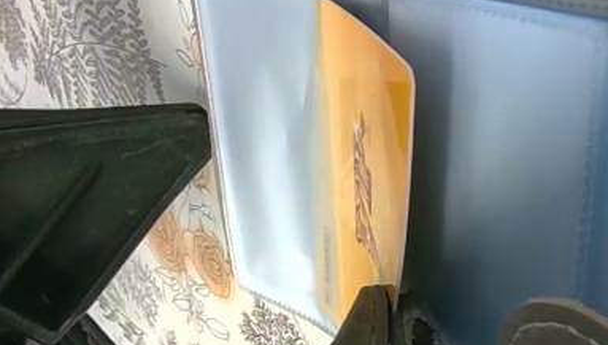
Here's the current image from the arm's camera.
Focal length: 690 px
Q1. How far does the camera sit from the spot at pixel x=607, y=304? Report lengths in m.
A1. Roughly 0.101 m.

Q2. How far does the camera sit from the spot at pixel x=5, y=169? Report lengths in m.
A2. Roughly 0.206 m.

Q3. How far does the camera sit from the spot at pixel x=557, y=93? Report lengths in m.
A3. Roughly 0.100 m.

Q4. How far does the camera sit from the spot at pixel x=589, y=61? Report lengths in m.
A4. Roughly 0.094 m.

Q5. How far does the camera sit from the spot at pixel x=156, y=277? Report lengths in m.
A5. Roughly 0.317 m.

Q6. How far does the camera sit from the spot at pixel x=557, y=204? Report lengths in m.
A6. Roughly 0.105 m.

